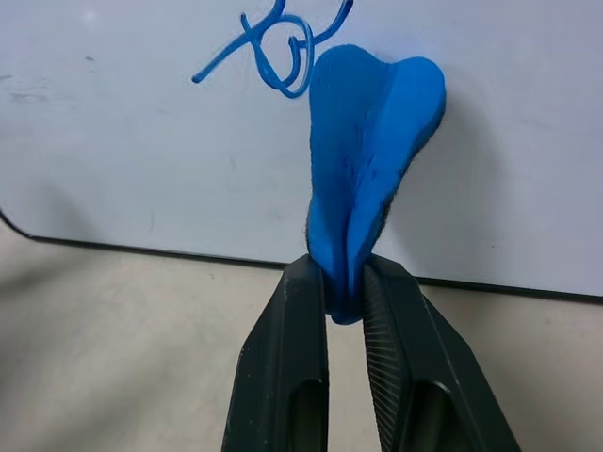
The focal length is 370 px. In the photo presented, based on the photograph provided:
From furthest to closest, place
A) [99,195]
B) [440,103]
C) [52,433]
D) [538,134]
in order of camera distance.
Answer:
[99,195] → [52,433] → [538,134] → [440,103]

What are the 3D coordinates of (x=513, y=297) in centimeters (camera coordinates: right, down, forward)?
(8.9, 2.9, 15.1)

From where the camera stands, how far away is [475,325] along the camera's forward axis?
0.478ft

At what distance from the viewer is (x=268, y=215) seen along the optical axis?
15.9 centimetres

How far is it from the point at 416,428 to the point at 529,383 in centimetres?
9.4

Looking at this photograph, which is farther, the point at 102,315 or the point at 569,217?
the point at 102,315

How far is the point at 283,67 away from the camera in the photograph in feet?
0.379

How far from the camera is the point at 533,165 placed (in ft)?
0.383

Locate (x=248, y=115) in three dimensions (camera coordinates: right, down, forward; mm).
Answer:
(-17, -38, 129)

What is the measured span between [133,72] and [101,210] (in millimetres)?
82

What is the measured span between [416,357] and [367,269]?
2.7 centimetres

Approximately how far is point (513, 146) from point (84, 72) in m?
0.147

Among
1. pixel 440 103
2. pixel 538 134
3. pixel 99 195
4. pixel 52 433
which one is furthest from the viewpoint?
pixel 99 195

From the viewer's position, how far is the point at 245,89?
12.3 cm

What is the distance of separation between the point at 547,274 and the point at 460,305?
0.118ft

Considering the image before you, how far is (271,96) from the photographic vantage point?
0.401 feet

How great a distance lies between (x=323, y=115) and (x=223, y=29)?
0.157 feet

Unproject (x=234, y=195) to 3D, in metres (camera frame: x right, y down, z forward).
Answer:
(-0.026, -0.013, 0.156)

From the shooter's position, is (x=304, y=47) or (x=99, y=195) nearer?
(x=304, y=47)

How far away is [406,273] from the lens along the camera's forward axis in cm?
8.2

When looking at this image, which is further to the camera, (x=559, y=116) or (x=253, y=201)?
(x=253, y=201)

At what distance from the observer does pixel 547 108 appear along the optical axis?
10.5 cm

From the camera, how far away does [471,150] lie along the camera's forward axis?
117mm
